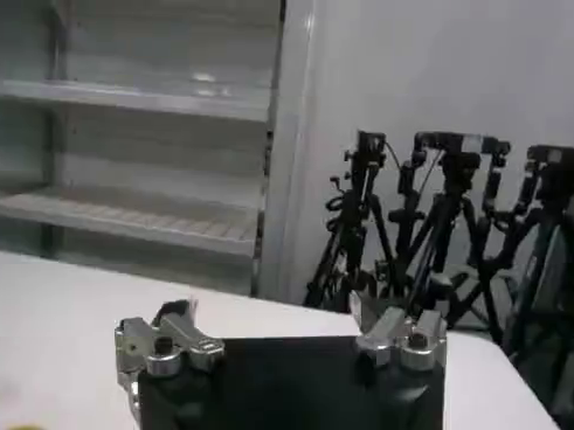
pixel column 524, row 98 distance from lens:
4.7 feet
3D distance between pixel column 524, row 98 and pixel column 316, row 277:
3.2 feet
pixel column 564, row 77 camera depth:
4.6 feet
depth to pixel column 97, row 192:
4.6 feet
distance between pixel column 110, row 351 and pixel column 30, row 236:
4.3 feet
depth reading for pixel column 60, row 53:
4.6 feet
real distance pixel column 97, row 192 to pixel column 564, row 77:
5.6 feet
